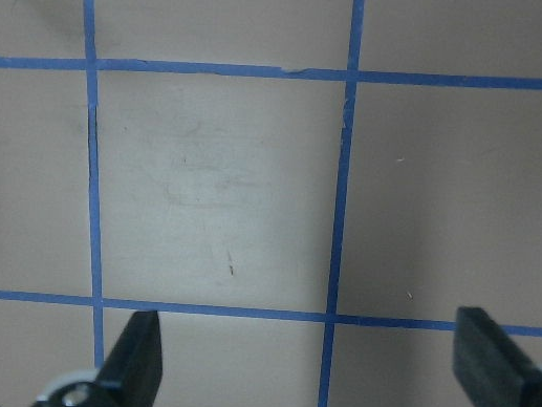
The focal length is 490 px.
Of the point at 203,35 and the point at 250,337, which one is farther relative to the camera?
the point at 250,337

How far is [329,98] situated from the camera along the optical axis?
44.5 cm

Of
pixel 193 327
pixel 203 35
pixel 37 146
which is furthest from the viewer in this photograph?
pixel 193 327

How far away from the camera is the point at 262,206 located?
472 mm

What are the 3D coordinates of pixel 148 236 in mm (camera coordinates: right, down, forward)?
(-121, 33, 485)

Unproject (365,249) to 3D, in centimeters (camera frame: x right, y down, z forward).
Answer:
(9.1, 4.4, 47.6)

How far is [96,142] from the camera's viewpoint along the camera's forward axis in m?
0.466

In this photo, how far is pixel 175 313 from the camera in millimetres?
503

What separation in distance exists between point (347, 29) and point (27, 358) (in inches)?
18.32

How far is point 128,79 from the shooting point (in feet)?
1.479

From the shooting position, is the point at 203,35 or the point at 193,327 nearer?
the point at 203,35

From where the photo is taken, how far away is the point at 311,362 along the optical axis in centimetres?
50.7

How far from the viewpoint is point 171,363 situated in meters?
0.516

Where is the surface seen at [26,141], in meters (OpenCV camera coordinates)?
(-0.234, -0.060, 0.469)

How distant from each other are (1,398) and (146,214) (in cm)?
27.3

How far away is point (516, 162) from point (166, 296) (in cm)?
36.0

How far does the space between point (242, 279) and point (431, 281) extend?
0.608 ft

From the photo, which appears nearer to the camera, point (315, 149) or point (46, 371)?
point (315, 149)

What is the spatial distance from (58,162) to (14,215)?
0.074 m

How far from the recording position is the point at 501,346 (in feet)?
0.387

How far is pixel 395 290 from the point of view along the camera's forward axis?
48.4cm

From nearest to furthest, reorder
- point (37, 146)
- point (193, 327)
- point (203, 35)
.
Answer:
point (203, 35), point (37, 146), point (193, 327)

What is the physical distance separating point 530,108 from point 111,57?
0.382 metres
